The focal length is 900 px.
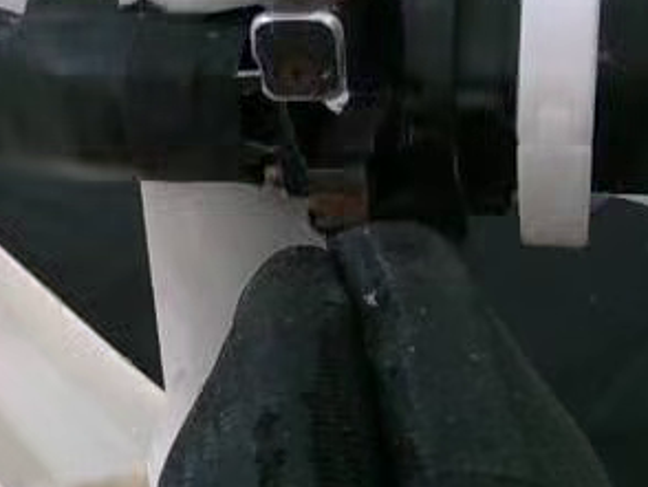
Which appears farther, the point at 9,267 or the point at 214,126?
the point at 9,267

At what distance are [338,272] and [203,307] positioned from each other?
0.321ft

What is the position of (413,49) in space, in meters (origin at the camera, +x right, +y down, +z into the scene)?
(0.013, -0.029, 0.130)

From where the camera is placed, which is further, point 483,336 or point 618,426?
point 618,426

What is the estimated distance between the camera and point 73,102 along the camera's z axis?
0.141 m

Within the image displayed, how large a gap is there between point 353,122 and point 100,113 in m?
0.041

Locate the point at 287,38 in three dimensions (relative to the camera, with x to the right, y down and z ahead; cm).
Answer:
(-0.5, -2.9, 12.3)

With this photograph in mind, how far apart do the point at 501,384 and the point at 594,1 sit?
7.2cm

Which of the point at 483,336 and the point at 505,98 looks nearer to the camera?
the point at 483,336

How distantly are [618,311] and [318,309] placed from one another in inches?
13.22

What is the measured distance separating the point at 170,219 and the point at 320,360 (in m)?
0.101

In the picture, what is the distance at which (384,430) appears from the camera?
6.7 centimetres

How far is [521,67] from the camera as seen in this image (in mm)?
124

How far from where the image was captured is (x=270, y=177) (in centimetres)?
14.5

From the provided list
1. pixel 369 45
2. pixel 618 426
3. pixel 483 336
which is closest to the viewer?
pixel 483 336

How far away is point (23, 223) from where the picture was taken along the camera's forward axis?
0.441 meters

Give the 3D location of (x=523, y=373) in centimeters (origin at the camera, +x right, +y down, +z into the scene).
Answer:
(1.5, 1.0, 6.9)

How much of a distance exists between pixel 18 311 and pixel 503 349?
1.038ft

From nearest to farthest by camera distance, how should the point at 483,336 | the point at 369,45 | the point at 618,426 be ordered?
the point at 483,336 < the point at 369,45 < the point at 618,426

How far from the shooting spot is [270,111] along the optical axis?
13.5 cm

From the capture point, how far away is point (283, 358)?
70 millimetres

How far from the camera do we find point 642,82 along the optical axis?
0.129m

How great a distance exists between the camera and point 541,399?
67 millimetres
